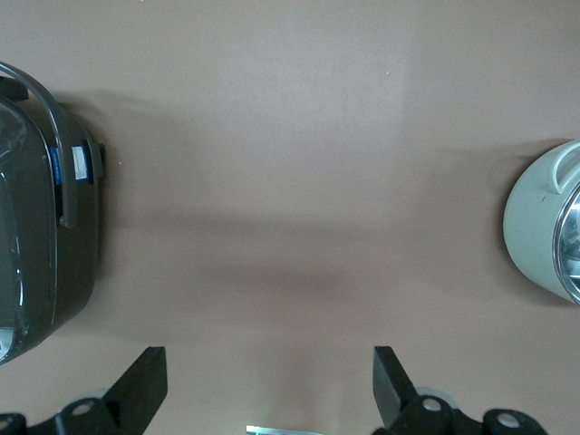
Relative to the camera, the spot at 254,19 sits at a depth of 0.51 m.
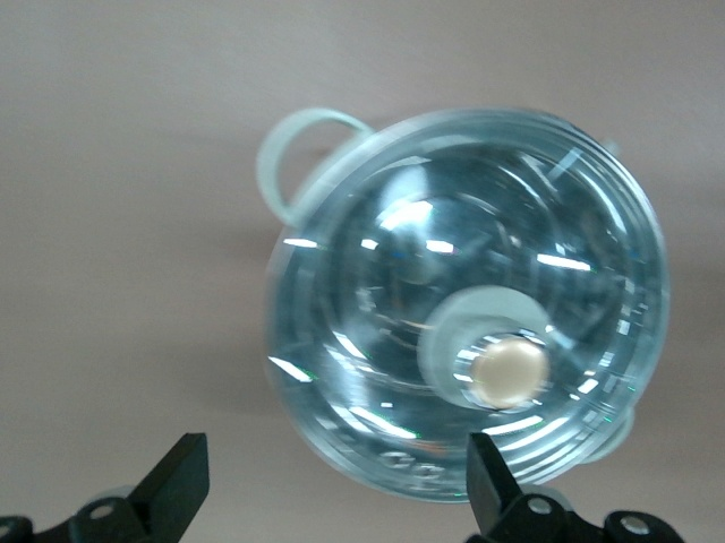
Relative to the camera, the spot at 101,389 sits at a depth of 0.40 m.
